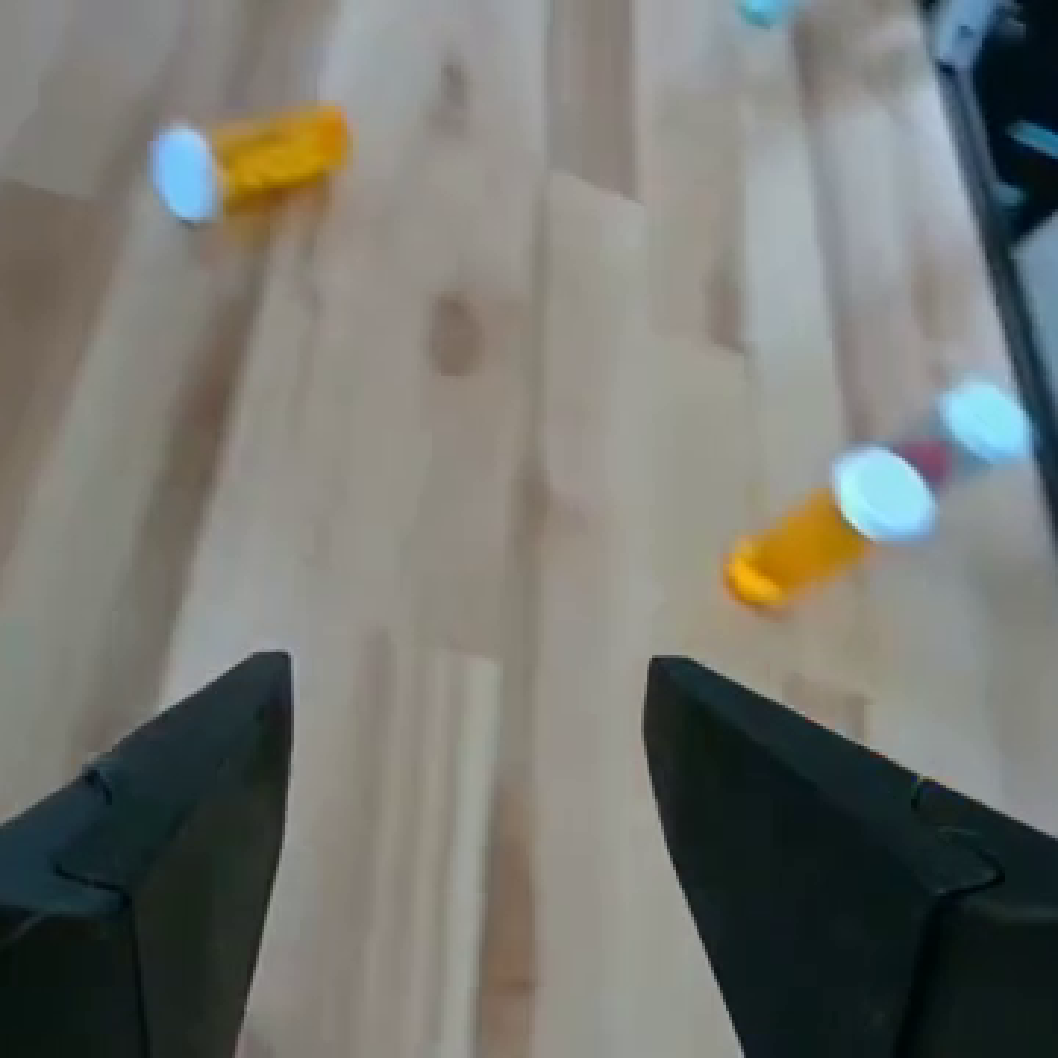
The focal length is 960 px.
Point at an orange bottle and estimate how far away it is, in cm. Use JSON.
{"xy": [874, 509], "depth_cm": 25.6}
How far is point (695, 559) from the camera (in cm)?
31.0
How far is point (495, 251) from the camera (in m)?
0.34
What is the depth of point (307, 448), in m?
0.28
